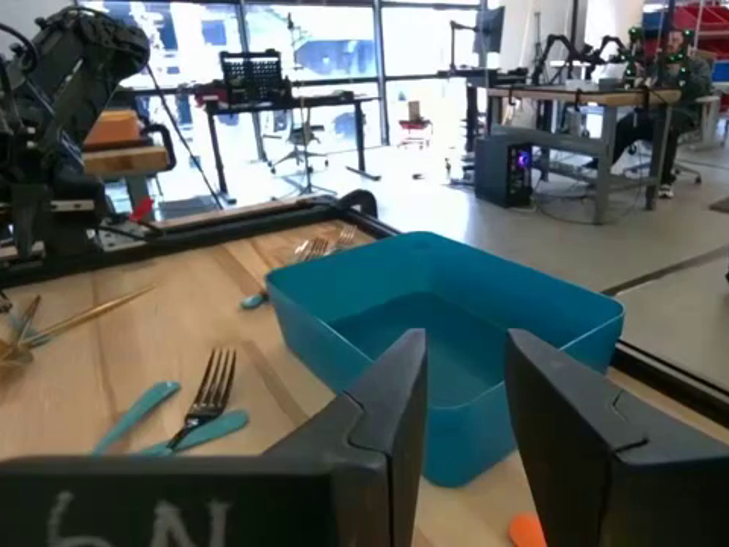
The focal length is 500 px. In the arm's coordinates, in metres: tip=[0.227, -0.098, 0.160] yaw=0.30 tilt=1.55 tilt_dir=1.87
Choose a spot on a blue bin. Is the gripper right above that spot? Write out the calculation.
Blue bin: at (555, 327)
Where the gripper would land: below the picture
Error right in the picture ≈ 0.089 m
Error up in the picture ≈ 0.276 m
Picture right, in the arm's axes = (cos(yaw), sin(yaw)) = (cos(0.30), sin(0.30)) = (0.955, 0.296)
Picture up, in the arm's axes = (-sin(yaw), cos(yaw)) = (-0.296, 0.955)
Move = error right × picture right + error up × picture up = 0.089 × (0.955, 0.296) + 0.276 × (-0.296, 0.955) = (0.003, 0.290) m
New position = tip + move = (0.227, -0.098) + (0.003, 0.290) = (0.230, 0.192) m
Distance to move = √(0.003² + 0.290²) = 0.290 m
Lined up (within 0.02 m)? 0.290 ≥ 0.02, so no
